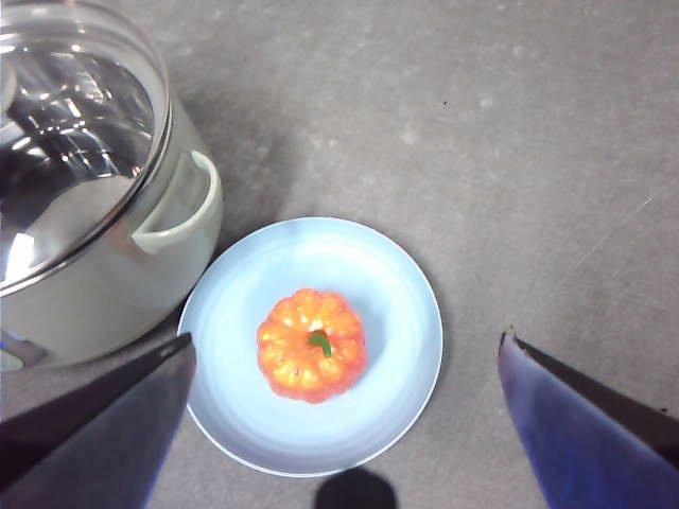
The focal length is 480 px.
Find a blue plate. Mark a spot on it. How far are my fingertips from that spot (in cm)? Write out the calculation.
Where the fingertips would meet: pixel (347, 345), depth ≈ 13.4 cm
Blue plate: pixel (279, 435), depth ≈ 35.0 cm
Ahead = object depth - fingertip depth = 35.0 - 13.4 = 21.6 cm
Right of the fingertips ≈ -5.0 cm
Down from the fingertips ≈ 10.7 cm
Distance = √(ahead² + right² + down²) = √(21.6² + (-5.0)² + 10.7²) = 24.6 cm
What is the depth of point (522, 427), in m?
0.117
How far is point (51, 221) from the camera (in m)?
0.429
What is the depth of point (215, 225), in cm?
38.1
